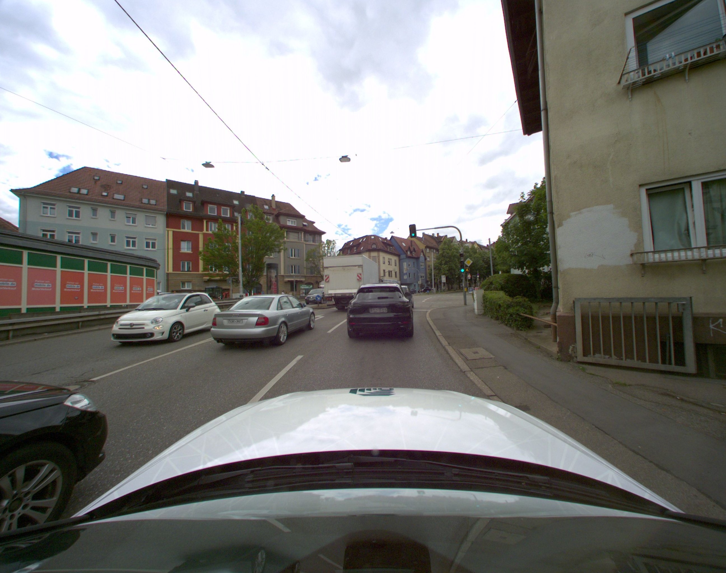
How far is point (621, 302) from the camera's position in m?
4.58

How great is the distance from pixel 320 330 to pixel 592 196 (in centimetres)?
823

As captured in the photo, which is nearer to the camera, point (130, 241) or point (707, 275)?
point (707, 275)

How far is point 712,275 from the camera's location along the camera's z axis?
408 centimetres

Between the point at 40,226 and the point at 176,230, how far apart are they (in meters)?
14.0

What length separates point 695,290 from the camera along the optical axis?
417 cm

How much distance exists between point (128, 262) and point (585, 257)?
2040cm

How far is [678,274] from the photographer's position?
14.0 feet

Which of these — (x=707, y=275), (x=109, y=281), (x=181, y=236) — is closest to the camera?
(x=707, y=275)

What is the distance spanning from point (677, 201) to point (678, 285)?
1.37m

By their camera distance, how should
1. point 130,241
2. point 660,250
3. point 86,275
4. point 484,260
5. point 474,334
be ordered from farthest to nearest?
point 484,260 > point 130,241 > point 86,275 > point 474,334 > point 660,250

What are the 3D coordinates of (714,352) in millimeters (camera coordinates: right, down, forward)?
(5201, 1006, 4077)

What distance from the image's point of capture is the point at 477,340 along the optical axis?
22.1 ft

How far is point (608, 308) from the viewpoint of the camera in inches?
186

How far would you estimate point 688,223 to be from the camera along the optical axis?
4264mm

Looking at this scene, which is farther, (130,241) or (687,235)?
(130,241)

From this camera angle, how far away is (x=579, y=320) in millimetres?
4840

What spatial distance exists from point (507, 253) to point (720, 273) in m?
12.5

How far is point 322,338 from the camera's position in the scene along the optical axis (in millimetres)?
8240

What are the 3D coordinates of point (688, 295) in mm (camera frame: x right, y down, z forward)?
(4939, 154, 4193)

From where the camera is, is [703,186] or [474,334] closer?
[703,186]

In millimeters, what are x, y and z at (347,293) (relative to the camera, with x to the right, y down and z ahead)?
(-1265, 547, 16751)

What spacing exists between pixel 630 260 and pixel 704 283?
91cm
